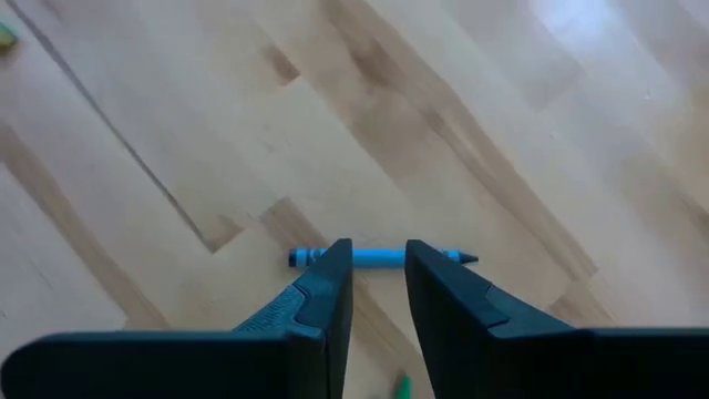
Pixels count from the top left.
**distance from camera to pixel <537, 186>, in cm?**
19.2 cm.

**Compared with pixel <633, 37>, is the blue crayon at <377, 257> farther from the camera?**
No.

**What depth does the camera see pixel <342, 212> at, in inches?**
6.9 in.

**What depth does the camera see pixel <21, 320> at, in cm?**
15.2 cm.

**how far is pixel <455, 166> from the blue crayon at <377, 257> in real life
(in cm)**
6.3 cm.

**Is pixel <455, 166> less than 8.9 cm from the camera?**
No.

